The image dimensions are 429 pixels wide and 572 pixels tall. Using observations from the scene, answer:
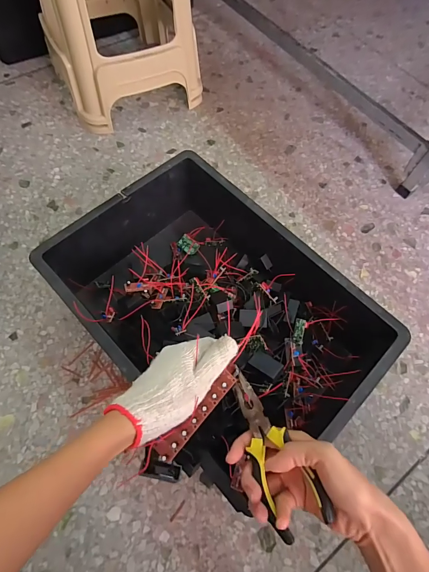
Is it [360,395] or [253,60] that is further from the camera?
[253,60]

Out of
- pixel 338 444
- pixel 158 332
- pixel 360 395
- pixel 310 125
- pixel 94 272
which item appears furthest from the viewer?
pixel 310 125

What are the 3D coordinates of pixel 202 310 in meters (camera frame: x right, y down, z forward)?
(-0.020, 0.040, 0.537)

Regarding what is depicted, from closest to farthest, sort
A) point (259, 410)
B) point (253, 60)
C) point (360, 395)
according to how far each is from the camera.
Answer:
point (259, 410) → point (360, 395) → point (253, 60)

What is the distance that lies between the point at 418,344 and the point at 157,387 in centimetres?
59.8

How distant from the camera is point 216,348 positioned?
1.148ft

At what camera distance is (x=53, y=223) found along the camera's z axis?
2.502ft

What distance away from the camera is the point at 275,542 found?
1.694 feet

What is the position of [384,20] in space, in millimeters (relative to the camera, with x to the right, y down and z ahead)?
(629, -983, 1197)

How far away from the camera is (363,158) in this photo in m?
0.90

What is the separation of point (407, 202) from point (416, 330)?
357 mm

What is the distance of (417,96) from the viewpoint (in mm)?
1033

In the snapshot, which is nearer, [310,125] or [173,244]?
[173,244]

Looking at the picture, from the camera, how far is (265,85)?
1.02 meters

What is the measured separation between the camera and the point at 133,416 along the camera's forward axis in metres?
0.29

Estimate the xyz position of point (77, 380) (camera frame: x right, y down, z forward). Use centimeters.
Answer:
(-26.0, 17.9, 61.2)

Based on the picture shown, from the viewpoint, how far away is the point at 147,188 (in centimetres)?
61.3

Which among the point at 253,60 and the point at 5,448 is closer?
the point at 5,448

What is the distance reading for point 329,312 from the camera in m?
0.59

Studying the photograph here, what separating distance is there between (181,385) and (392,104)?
3.732 ft

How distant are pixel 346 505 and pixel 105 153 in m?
0.90

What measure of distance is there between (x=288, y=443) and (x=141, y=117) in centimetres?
93.2

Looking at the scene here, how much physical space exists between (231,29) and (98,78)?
649 mm
